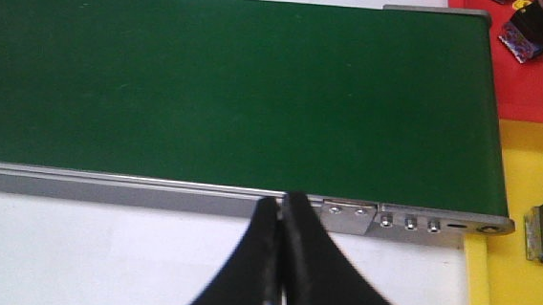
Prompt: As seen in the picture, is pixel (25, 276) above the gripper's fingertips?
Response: No.

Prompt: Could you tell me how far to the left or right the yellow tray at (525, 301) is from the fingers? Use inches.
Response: 6.4 in to the right.

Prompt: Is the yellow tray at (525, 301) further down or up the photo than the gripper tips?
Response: Down.

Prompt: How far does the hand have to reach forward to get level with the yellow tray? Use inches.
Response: 6.1 in.

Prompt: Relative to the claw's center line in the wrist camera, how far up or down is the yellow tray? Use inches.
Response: 6.5 in down.

